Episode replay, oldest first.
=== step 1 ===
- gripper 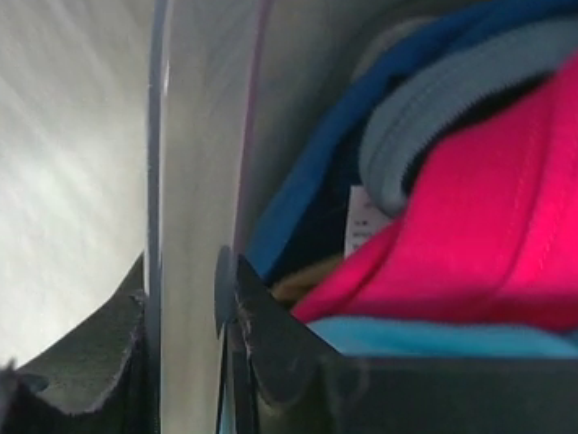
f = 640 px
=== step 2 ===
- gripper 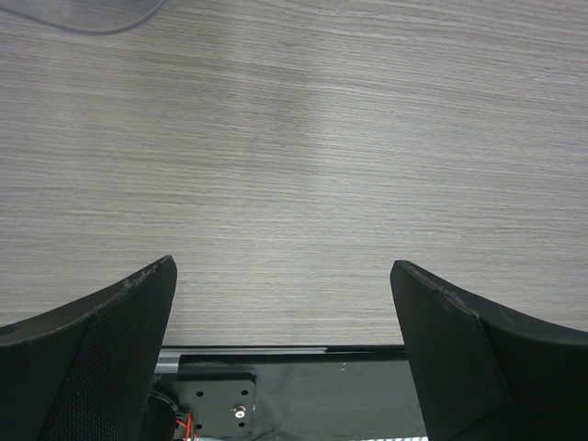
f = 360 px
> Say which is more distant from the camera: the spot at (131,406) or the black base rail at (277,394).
the black base rail at (277,394)
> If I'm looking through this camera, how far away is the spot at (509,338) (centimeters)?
approximately 7.2 cm
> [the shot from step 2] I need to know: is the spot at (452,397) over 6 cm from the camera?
yes
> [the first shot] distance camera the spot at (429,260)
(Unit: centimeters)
approximately 14.0 cm
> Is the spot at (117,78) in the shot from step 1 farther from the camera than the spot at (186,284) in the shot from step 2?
no
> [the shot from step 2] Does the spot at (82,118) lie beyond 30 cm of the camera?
no
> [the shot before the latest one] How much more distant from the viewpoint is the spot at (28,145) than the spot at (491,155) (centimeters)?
approximately 4.3 cm
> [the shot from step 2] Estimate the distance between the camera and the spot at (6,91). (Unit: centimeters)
approximately 22.4 cm
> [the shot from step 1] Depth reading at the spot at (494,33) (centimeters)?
approximately 15.7 cm
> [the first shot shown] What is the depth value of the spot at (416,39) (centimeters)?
approximately 16.2 cm
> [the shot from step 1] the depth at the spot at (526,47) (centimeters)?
approximately 14.2 cm
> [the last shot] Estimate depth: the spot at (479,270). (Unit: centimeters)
approximately 33.1 cm
